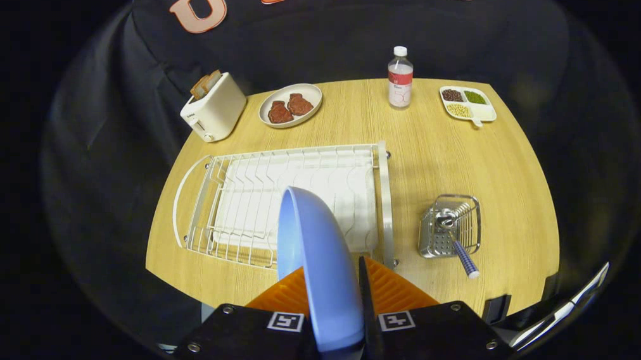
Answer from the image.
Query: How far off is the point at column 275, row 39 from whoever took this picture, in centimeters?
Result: I'd say 52.1 centimeters.
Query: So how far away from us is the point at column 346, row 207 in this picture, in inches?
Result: The depth is 15.1 inches.
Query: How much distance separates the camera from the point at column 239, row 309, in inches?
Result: Its depth is about 2.8 inches.
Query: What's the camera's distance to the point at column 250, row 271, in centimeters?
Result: Maybe 37.0 centimeters.
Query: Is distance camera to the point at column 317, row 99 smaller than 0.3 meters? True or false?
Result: false
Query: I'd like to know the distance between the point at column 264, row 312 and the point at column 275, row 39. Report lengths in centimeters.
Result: Close to 75.7 centimeters.
